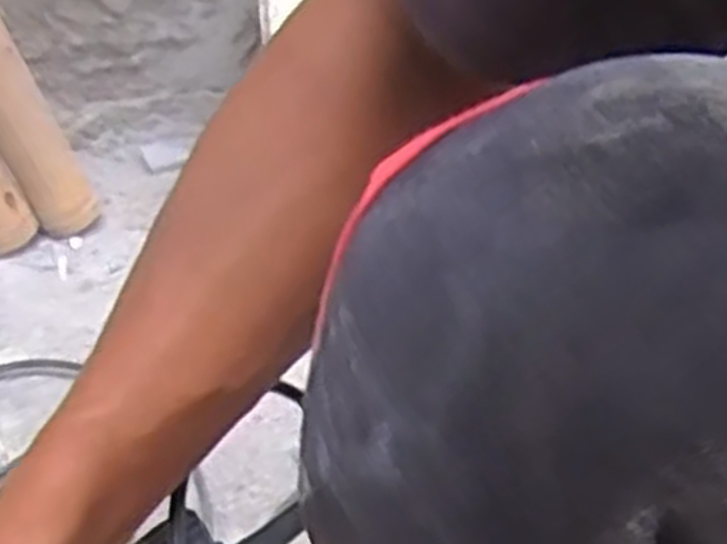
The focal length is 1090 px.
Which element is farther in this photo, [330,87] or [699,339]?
[330,87]

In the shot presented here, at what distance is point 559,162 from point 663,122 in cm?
1.7

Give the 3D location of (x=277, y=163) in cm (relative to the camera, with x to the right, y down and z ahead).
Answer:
(-2.8, -3.5, 35.5)

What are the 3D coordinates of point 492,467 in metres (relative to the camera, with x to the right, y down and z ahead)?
(0.020, 0.031, 0.176)

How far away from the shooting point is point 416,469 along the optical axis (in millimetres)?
188

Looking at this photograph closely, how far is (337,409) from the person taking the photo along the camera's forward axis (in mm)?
201

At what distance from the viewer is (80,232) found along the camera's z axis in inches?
38.26

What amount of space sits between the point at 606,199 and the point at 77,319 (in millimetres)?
737

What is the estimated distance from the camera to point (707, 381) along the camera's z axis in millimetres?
159

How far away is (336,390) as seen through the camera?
0.201 metres

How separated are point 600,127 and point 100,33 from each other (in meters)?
0.921

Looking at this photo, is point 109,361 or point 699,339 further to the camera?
point 109,361

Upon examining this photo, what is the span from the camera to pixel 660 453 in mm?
160

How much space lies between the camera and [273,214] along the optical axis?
35.5 centimetres

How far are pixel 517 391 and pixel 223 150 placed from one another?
213 millimetres

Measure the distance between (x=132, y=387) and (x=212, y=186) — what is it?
7.2 centimetres

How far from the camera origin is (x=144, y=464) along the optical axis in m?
0.351

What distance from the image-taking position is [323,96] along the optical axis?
35.6 centimetres

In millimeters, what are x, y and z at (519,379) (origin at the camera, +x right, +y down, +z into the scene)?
(23, 16, 170)

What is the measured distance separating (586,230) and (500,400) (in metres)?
0.029
